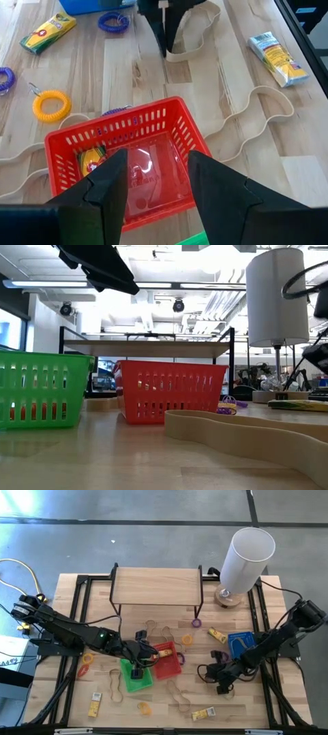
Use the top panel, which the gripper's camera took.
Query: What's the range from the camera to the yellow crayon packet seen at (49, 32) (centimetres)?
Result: ~36.4 cm
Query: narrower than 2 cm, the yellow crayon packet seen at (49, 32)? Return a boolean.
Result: False
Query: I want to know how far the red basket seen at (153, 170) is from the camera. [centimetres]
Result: ~26.3 cm
